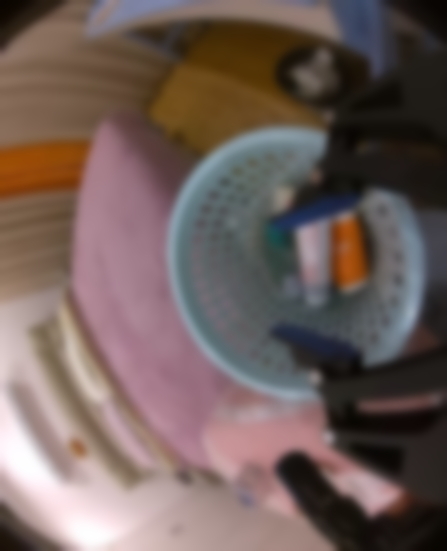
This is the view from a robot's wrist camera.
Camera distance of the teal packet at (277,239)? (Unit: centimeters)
Roughly 35.2 cm from the viewpoint.
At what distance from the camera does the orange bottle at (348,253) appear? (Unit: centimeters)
24.9 cm or so.
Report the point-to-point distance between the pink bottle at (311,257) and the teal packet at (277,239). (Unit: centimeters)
That's roughly 10.7 cm.
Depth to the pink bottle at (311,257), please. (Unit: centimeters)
Its depth is about 25.5 cm.
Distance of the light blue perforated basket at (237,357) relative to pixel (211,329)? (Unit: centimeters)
~5.0 cm
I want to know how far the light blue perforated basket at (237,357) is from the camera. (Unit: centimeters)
I'd estimate 24.9 cm.
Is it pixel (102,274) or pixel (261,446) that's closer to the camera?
It looks like pixel (261,446) is nearer.
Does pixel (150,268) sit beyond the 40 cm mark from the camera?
Yes.
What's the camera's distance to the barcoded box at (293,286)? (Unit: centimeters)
Close to 32.7 cm.
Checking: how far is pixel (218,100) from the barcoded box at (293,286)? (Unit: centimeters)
Best guess: 105.7 cm.
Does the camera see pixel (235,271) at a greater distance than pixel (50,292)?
No.
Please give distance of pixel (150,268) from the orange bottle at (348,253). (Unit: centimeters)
51.3 cm
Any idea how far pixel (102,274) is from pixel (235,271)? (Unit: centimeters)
Around 78.8 cm, point to point.
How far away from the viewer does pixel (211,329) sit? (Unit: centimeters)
Looks like 26.6 cm.
